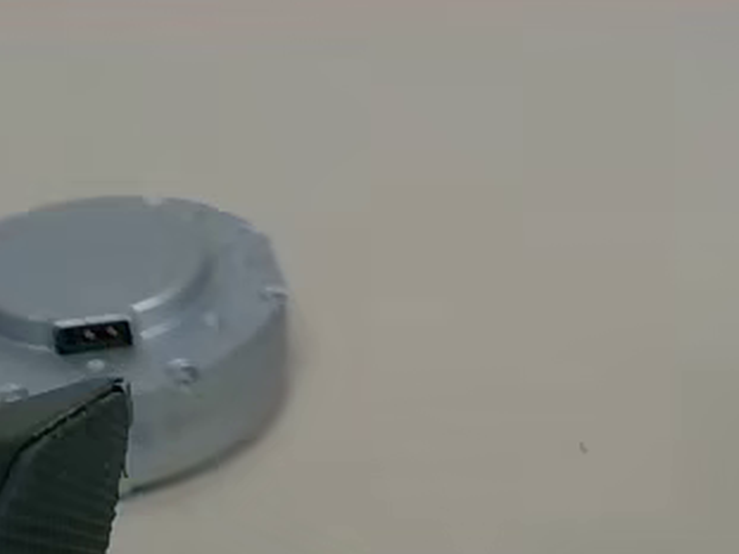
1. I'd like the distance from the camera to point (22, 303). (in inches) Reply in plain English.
Point (22, 303) sits about 7.7 inches away.
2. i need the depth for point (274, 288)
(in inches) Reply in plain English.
Looks like 8.5 inches.
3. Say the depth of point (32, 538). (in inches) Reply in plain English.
It's roughly 2.8 inches from the lens.
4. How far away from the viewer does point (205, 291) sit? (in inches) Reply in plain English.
About 8.3 inches from the camera.
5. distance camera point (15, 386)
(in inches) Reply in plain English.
Maybe 7.1 inches.
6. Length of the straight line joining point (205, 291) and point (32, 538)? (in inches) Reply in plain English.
About 5.6 inches, straight-line.
